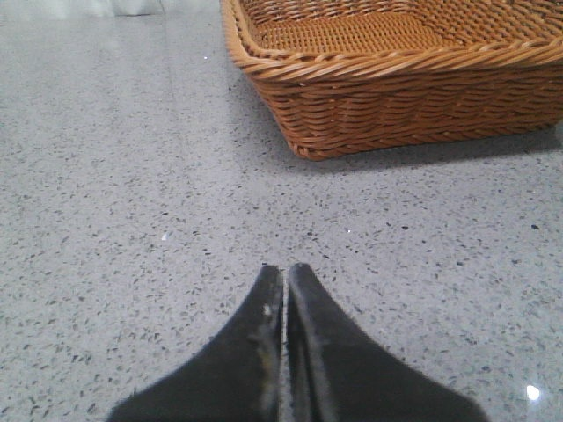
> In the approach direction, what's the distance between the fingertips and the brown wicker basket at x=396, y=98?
about 5 inches
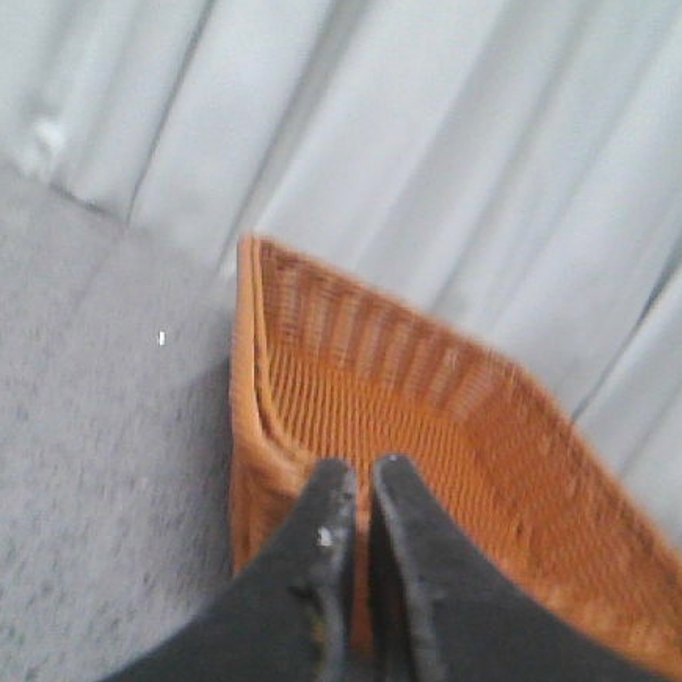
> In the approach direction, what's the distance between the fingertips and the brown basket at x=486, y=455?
about 14 inches
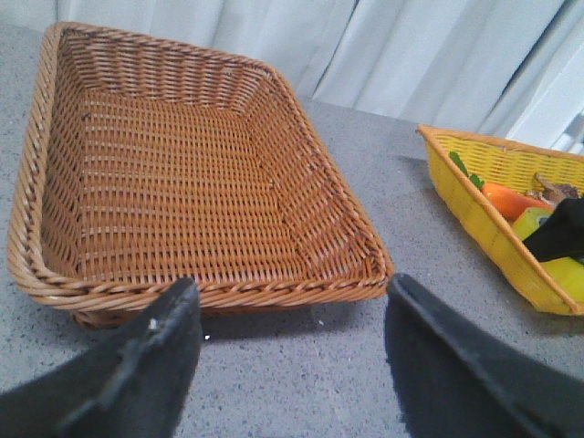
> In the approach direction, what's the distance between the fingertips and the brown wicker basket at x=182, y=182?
about 11 inches
